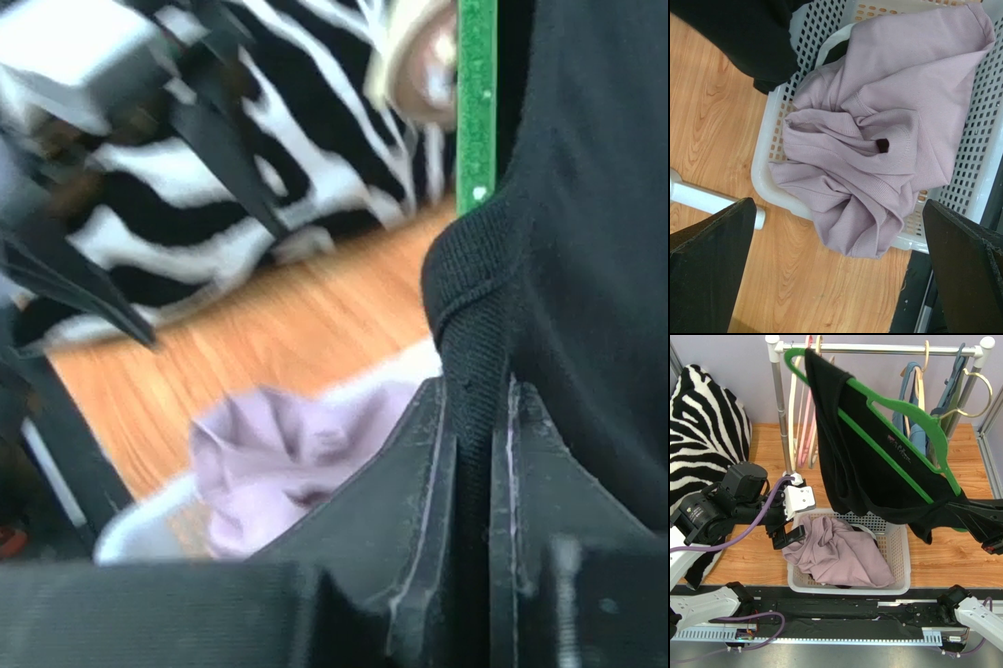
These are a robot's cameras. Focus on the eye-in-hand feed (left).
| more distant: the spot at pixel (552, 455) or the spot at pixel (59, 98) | the spot at pixel (59, 98) |
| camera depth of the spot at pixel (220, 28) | 40.2 cm |
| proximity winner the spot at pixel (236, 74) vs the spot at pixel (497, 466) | the spot at pixel (497, 466) |
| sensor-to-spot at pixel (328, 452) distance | 61.6 cm |
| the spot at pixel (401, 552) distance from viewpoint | 7.7 cm |
